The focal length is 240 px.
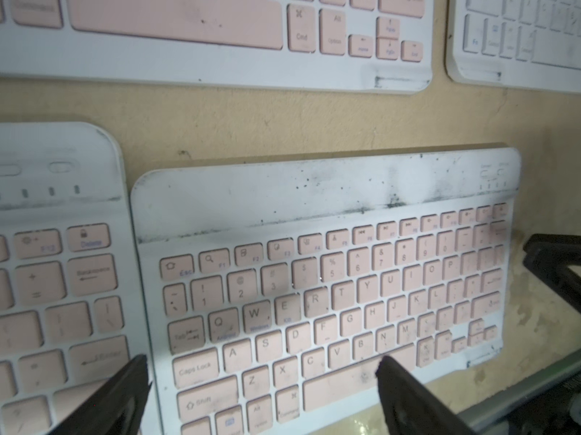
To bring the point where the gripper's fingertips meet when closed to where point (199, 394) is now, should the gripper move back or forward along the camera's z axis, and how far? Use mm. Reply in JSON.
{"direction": "forward", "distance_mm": 26}

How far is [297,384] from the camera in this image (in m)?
0.146

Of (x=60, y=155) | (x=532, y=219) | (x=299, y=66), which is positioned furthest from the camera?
(x=532, y=219)

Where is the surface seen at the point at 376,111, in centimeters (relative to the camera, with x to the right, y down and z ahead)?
(4.5, -5.3, 13.2)

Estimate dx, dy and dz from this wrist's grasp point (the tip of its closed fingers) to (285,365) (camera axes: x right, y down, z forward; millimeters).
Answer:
(5, 30, 42)

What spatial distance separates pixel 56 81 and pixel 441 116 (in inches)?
7.31

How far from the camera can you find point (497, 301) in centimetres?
20.3

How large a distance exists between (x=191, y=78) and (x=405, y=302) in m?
0.168

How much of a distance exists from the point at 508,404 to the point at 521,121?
22.2 centimetres

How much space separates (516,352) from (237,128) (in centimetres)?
29.0

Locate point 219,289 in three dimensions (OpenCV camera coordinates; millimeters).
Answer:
(-35, 32, 115)

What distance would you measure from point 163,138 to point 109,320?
77 millimetres

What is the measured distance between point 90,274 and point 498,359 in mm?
298

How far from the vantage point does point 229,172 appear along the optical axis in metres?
0.106

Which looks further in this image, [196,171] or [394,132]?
[394,132]

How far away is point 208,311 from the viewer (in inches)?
4.55

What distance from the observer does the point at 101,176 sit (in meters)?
0.088

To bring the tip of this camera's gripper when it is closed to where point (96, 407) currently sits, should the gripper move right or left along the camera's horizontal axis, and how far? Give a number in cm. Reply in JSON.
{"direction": "left", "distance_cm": 4.5}

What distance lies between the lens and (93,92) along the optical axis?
3.24 inches

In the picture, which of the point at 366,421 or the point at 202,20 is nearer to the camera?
the point at 202,20

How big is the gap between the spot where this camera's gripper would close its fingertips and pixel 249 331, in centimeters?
3.3

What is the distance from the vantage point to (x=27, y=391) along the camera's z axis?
0.303 ft

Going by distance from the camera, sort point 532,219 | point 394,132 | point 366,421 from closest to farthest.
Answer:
point 394,132
point 366,421
point 532,219

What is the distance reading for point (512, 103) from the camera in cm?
17.2

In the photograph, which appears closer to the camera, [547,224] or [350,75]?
[350,75]

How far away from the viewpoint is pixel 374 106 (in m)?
0.131

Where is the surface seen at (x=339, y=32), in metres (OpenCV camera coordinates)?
(0.022, -0.080, 0.112)
